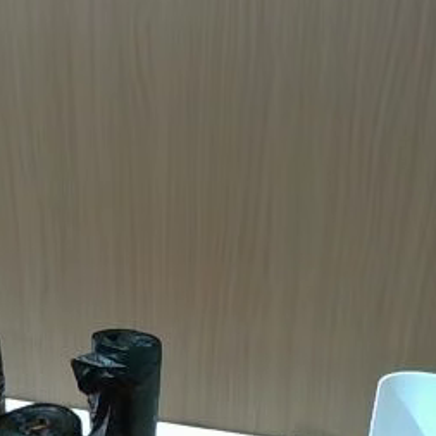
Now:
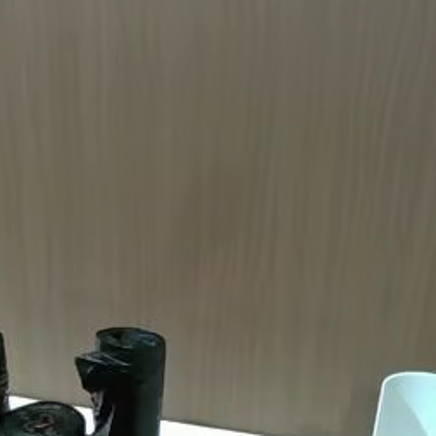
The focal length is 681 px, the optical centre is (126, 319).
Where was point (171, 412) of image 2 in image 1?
[167, 413]
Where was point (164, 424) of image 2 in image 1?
[160, 426]
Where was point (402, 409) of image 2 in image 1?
[398, 408]
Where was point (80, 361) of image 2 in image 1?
[76, 363]
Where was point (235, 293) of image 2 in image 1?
[231, 294]
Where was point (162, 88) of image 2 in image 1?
[157, 90]
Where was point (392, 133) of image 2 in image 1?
[385, 133]
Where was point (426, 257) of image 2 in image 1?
[421, 257]
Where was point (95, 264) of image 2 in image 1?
[91, 266]
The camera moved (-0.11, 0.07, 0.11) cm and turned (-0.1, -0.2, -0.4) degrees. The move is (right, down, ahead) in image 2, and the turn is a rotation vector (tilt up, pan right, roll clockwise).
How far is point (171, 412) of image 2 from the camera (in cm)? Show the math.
Match in image 1: (167, 413)
Lens distortion: small
Without the rotation = (167, 413) rotated by (0.1, 0.2, 0.4) degrees = (169, 412)
Parallax in x = 169 - 171 = -2 px, too small to triangulate
Estimated depth: about 66.1 cm
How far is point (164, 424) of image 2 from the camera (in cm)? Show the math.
Match in image 1: (160, 426)
Lens distortion: small
Without the rotation = (160, 426) rotated by (0.1, 0.2, 0.4) degrees = (162, 425)
Parallax in x = 162 - 164 = -2 px, too small to triangulate
Estimated depth: about 66.2 cm
